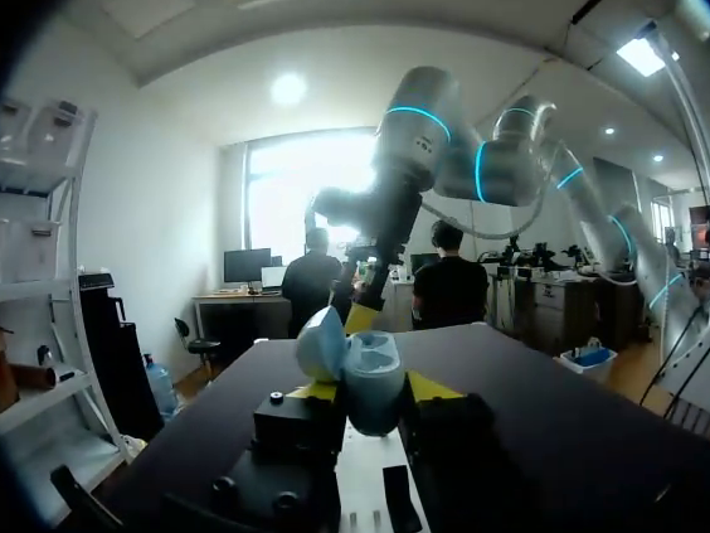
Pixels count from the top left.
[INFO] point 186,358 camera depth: 1.97 m
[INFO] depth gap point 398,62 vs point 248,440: 1.41 m
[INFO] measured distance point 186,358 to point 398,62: 3.14 m
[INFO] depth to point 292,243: 2.86 m
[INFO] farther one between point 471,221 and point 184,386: point 471,221
